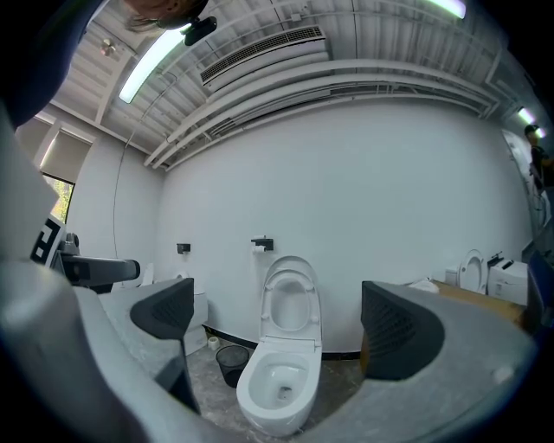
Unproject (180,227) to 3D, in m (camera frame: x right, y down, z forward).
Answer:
(-1.326, 0.103, 1.605)

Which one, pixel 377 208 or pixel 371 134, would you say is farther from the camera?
pixel 371 134

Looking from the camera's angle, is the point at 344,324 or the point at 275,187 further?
the point at 275,187

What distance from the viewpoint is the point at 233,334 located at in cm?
106.0

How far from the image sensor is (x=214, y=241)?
133.7 cm

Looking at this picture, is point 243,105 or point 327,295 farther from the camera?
point 243,105

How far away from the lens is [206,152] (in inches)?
68.02

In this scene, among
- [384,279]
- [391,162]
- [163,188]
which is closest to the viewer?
[384,279]

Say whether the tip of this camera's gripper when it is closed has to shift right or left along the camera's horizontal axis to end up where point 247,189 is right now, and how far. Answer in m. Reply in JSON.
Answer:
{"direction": "left", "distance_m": 0.283}

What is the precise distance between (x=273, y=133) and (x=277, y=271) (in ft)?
4.70

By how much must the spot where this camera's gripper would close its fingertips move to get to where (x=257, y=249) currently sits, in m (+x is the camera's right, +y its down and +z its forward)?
(-0.137, 0.188, 0.929)

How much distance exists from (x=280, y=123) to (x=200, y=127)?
39.72 inches

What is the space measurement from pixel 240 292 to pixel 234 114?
1.88m

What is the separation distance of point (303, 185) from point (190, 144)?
220.0cm

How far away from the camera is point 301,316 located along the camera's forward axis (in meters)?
0.69

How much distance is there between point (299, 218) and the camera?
1.08 m

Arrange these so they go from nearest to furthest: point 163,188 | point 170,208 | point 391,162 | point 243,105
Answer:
point 391,162, point 243,105, point 170,208, point 163,188

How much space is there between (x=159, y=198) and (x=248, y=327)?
2.58 m

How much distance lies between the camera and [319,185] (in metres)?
1.07

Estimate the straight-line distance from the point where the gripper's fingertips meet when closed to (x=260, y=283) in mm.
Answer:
1105

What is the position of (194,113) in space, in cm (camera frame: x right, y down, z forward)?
(-109.3, -143.4, 131.6)

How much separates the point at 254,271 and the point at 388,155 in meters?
1.61

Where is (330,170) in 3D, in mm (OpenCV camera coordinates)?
(481, -429, 1063)

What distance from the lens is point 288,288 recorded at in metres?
0.79

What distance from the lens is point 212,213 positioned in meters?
1.42

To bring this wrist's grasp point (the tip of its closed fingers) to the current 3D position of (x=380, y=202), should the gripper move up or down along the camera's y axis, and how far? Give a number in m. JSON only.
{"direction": "up", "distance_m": 0.187}

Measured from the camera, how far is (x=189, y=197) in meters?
1.65
